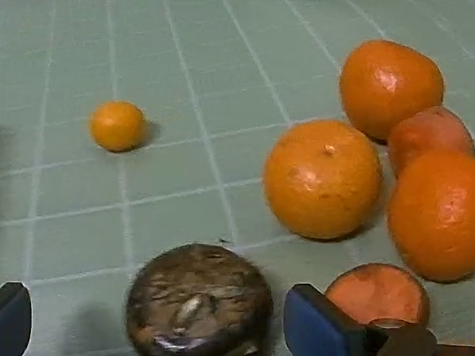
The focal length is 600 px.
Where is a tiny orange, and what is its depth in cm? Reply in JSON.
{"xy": [116, 124], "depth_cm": 24.8}
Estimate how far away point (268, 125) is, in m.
0.258
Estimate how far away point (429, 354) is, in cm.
8.7
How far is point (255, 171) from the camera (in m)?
0.233
